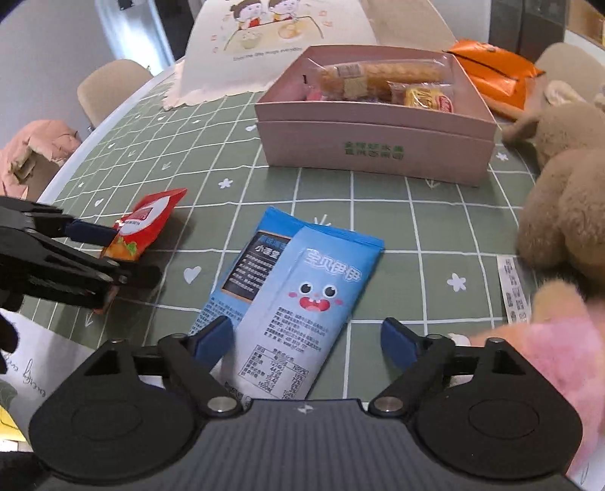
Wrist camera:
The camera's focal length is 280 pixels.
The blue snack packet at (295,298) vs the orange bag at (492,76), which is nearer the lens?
The blue snack packet.
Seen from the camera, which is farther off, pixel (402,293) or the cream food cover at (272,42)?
The cream food cover at (272,42).
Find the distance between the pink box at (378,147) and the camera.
209 mm.
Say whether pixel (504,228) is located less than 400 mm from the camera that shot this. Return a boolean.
True
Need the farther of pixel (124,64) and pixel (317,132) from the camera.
Pixel (124,64).
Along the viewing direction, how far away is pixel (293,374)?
140 mm.
